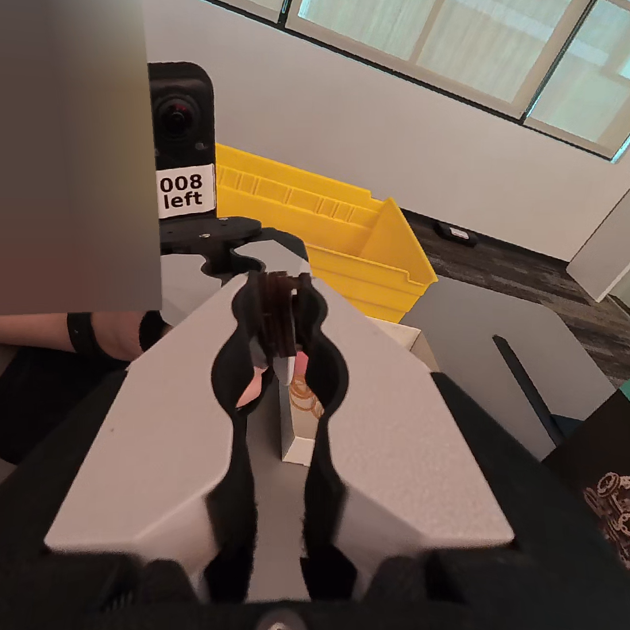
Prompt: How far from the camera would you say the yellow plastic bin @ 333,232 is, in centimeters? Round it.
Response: Its depth is about 67 centimeters.

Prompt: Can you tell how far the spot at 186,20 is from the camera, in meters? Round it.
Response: 2.37 meters or so.

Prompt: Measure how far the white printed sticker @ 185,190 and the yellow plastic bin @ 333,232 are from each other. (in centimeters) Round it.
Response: I'd say 42 centimeters.

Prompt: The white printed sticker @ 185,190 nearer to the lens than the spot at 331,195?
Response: Yes

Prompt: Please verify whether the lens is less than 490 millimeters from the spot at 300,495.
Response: Yes

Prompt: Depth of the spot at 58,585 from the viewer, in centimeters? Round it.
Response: 6 centimeters or so.

